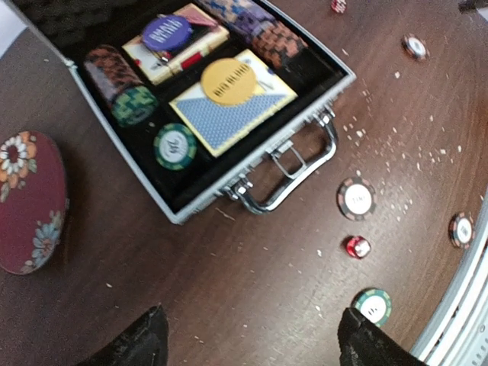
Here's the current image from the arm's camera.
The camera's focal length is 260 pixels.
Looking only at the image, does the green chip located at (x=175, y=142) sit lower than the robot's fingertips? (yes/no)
No.
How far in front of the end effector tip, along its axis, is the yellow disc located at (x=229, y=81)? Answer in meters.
0.162 meters.
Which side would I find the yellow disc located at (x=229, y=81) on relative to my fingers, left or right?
Left.
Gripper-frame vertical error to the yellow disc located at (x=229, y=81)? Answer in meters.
Up 0.086 meters.
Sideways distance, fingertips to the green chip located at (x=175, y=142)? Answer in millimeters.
Left 65 millimeters.
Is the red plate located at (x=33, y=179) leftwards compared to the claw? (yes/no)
Yes.
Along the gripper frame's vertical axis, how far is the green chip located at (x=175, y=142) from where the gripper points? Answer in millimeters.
Up 38 millimeters.
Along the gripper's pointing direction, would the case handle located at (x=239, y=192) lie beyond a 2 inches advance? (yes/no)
Yes.
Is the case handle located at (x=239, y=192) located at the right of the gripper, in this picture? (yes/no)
No.
